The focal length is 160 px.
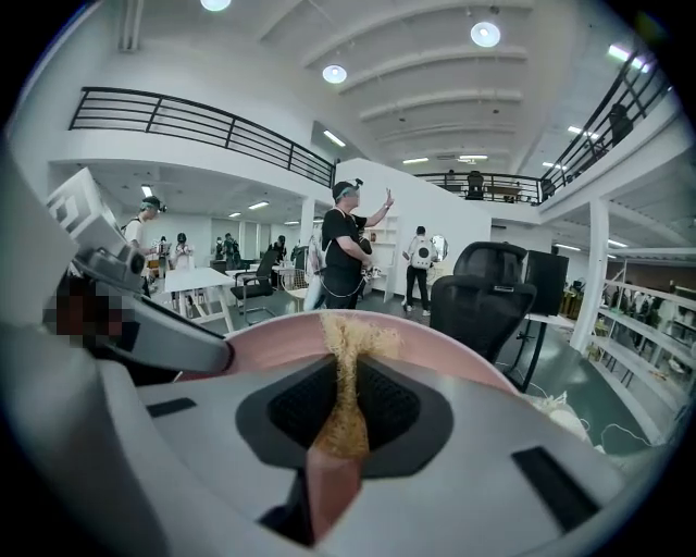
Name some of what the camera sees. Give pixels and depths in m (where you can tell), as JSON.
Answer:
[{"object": "plate", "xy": [463, 363]}, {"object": "sponge", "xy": [345, 374], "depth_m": 0.101}]

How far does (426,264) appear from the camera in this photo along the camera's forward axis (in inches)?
108.97

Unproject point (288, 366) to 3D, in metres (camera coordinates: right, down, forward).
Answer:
(-0.033, 0.052, 0.082)

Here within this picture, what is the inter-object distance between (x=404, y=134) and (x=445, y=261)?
4789mm

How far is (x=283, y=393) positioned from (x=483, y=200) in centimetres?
508.9

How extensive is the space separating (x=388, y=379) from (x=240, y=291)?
2.345 meters

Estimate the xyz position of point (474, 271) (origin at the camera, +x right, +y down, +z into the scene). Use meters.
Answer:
(0.483, -0.009, 0.534)

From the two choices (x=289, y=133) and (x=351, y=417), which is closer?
(x=351, y=417)

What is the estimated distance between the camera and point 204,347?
0.079 meters

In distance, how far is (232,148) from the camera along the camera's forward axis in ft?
7.219

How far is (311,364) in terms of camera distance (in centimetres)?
8.9

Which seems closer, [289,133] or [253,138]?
[253,138]

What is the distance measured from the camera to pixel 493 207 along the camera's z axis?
314.7 centimetres

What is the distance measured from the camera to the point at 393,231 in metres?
3.416

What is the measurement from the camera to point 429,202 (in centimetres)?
299.3

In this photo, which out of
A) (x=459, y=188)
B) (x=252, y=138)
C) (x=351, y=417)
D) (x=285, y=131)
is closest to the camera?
(x=351, y=417)

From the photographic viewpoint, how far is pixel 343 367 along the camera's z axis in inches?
4.03

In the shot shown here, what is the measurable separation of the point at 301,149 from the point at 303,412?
4555 millimetres
